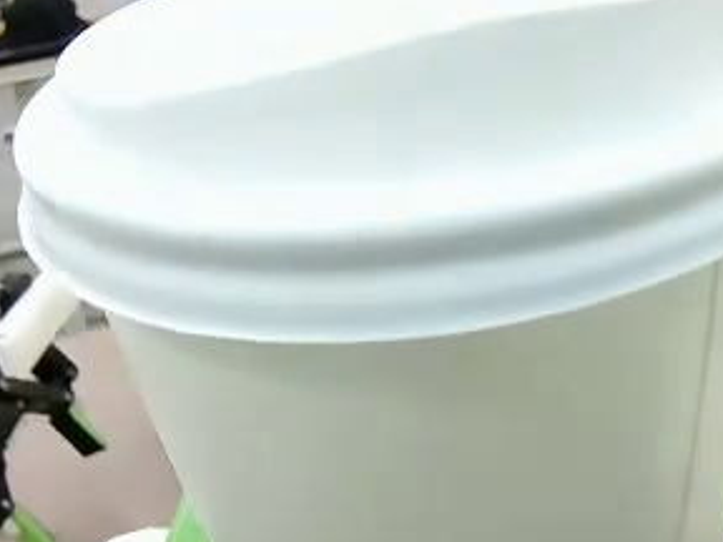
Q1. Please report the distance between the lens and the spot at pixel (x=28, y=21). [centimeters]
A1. Roughly 199.5 centimeters from the viewpoint.

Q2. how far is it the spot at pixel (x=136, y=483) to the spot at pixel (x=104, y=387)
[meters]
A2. Somewhere around 0.152 meters.

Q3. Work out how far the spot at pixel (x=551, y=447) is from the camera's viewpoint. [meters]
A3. Roughly 0.077 meters.

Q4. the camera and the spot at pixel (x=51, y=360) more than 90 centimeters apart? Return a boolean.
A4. False

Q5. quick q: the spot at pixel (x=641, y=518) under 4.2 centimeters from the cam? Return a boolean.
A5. False

